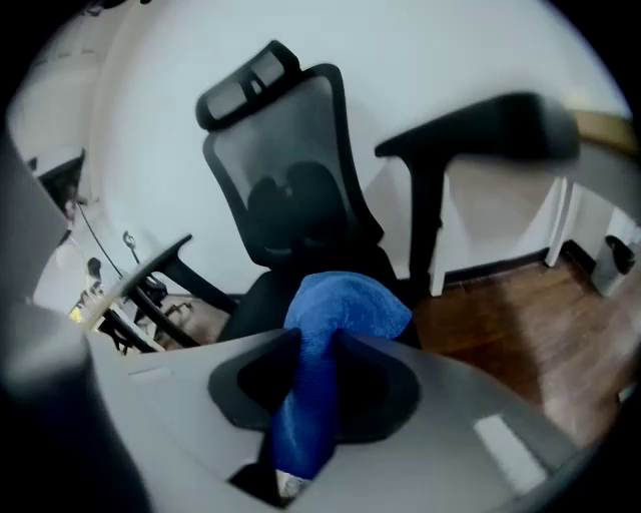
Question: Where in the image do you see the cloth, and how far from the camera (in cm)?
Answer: (x=335, y=321), 9.7 centimetres

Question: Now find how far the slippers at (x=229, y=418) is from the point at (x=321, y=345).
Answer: I can't see the slippers here.

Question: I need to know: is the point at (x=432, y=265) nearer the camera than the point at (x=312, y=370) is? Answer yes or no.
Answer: no

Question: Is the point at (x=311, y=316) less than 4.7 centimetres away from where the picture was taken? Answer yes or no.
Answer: no

